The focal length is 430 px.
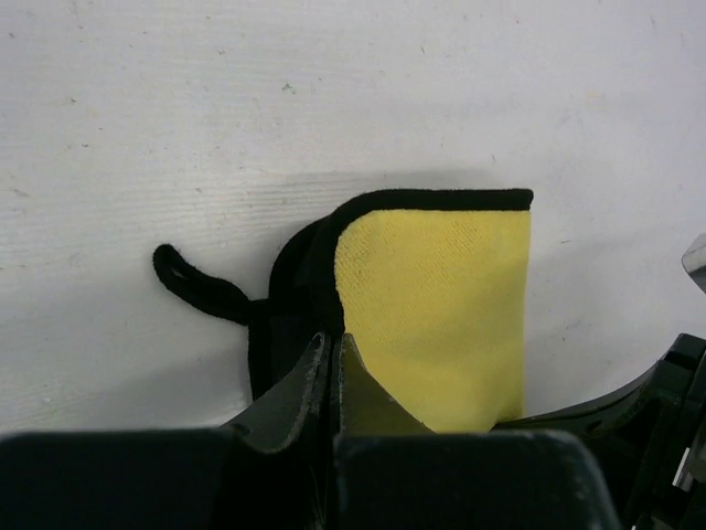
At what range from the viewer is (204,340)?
0.188 meters

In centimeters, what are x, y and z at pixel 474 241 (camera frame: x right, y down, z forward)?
(6.2, -1.5, 23.4)

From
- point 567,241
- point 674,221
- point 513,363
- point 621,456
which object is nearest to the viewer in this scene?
point 621,456

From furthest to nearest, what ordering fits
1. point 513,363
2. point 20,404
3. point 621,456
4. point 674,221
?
1. point 674,221
2. point 513,363
3. point 621,456
4. point 20,404

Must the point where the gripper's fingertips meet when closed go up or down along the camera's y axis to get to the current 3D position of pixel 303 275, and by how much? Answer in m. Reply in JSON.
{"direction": "up", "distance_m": 0.021}

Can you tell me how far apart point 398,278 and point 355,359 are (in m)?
0.098

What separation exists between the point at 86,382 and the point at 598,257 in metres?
0.317

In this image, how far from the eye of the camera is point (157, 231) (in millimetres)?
180

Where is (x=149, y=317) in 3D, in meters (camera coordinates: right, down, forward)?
(-0.088, 0.020, 0.179)

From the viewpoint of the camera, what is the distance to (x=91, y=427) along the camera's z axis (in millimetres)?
169

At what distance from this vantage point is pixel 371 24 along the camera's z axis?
227 mm

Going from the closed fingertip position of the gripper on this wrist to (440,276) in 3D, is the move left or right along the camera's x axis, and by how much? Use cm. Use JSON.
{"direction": "right", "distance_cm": 5.0}

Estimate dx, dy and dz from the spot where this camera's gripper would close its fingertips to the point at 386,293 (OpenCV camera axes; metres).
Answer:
(0.021, -0.013, 0.059)

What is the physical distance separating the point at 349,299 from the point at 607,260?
8.69 inches

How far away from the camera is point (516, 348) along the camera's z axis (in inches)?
10.42

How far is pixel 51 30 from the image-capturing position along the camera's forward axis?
0.539 ft

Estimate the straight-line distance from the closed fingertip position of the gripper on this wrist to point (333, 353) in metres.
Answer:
0.026

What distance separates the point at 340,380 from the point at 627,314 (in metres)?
0.304

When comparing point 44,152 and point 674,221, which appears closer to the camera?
point 44,152

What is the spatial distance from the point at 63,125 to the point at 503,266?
0.730 feet

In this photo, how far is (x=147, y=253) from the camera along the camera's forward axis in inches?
7.03

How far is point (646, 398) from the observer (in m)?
0.161

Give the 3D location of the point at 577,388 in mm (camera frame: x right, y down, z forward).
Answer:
(152, 83, 298)

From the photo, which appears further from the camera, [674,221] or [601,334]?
[674,221]

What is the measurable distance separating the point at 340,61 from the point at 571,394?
260mm

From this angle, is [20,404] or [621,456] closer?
[20,404]

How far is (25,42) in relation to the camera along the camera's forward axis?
16.1 centimetres
